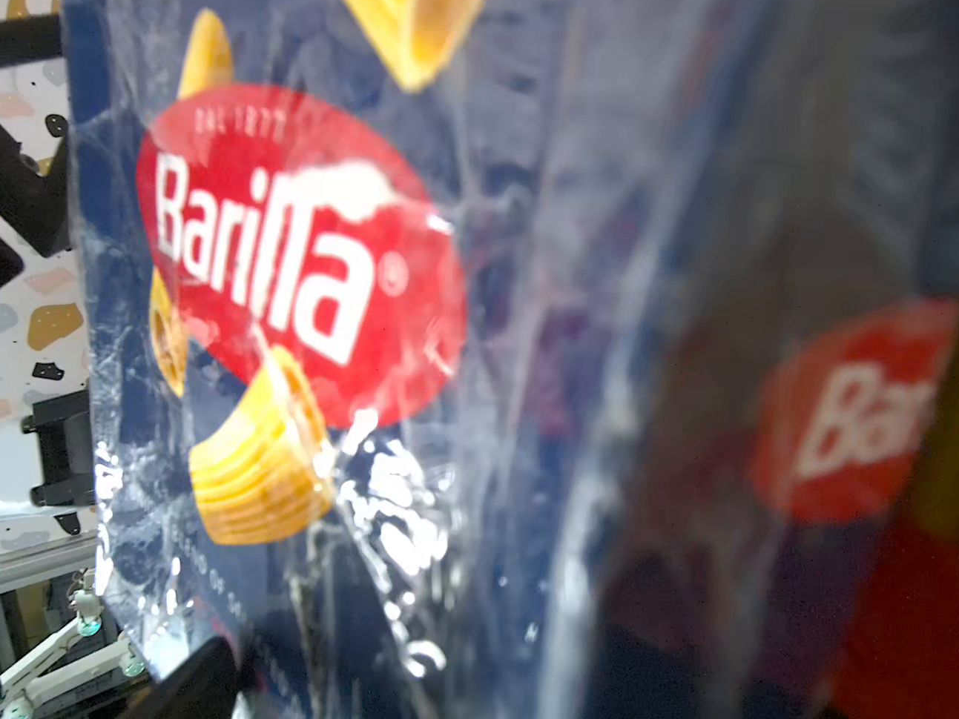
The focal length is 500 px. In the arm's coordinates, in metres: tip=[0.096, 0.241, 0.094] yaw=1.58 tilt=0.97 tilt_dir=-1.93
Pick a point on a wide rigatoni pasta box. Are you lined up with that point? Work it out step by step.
Wide rigatoni pasta box: at (524, 219)
Spot straight below the gripper: (474, 662)
Error right in the image ≈ 0.032 m
Error up in the image ≈ 0.071 m
Image right, in the arm's axes = (cos(yaw), sin(yaw)) = (cos(1.58), sin(1.58)) = (-0.009, 1.000)
Image up, in the arm's axes = (-sin(yaw), cos(yaw)) = (-1.000, -0.009)
Move = error right · image right + error up · image up = 0.032 · (-0.009, 1.000) + 0.071 · (-1.000, -0.009) = (-0.071, 0.031) m
Goal = tip + move = (0.096, 0.241) + (-0.071, 0.031) = (0.025, 0.272) m
Length of the move = √((-0.071)² + 0.031²) = 0.077 m
Lined up (within 0.02 m)? 0.077 ≥ 0.02, so no
